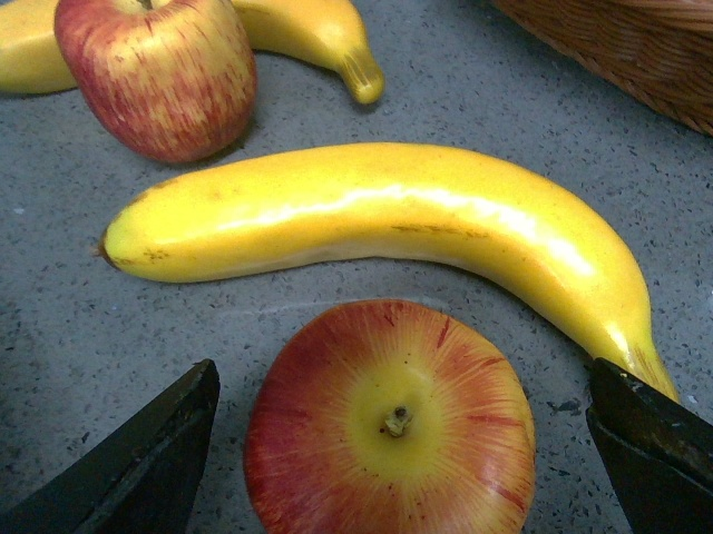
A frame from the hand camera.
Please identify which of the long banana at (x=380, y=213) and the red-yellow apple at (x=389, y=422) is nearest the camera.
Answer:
Looks like the red-yellow apple.
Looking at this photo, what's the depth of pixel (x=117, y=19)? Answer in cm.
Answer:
Looks like 15.0 cm.
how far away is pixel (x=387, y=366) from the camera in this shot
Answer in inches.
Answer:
Looks like 3.8 in.
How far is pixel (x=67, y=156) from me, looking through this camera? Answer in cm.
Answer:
The depth is 20.1 cm.
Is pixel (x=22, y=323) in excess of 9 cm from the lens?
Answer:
Yep
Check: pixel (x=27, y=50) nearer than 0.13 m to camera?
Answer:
Nope
